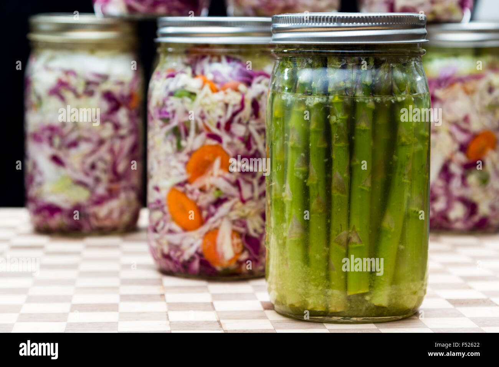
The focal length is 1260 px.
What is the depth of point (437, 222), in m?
0.999
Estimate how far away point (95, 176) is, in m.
0.975
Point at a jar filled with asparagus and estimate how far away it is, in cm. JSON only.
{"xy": [348, 167], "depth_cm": 71.2}
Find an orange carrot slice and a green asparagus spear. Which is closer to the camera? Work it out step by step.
Orange carrot slice: pixel (206, 161), depth: about 82.0 cm
Green asparagus spear: pixel (339, 177), depth: about 71.3 cm
Comparison: 71.3 < 82.0
Answer: green asparagus spear
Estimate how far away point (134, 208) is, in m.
0.997
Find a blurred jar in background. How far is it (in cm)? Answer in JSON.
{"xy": [209, 146], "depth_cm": 81.9}
